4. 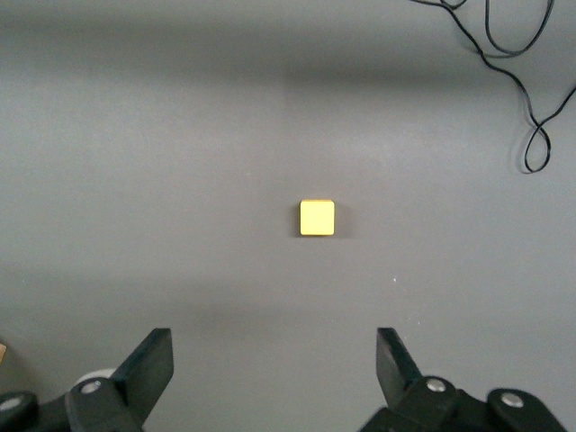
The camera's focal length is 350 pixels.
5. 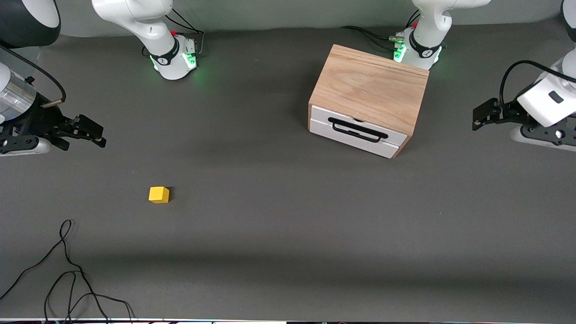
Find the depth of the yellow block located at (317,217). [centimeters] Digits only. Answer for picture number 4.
52.1
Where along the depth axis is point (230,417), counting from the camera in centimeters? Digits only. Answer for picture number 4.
61.9
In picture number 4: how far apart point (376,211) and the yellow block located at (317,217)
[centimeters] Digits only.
11.6
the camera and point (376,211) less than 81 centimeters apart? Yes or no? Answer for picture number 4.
yes
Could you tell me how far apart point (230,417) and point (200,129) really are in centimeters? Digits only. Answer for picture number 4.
50.6
